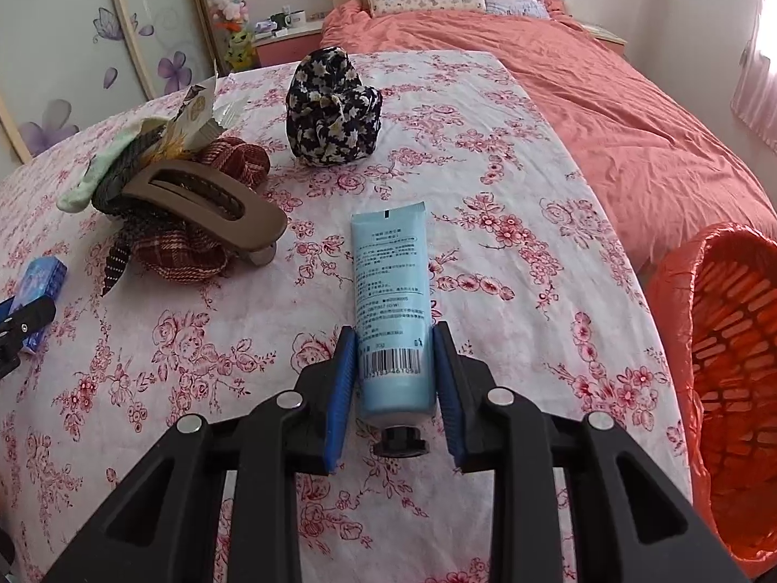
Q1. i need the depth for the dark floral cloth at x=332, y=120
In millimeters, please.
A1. 171 mm

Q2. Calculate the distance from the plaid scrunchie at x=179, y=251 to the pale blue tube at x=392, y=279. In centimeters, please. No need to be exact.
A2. 10 cm

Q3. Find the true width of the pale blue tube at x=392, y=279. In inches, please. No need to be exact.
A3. 1 in

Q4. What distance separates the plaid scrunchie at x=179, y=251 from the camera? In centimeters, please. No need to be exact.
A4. 14 cm

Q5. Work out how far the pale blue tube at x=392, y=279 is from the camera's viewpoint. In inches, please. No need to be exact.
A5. 5 in

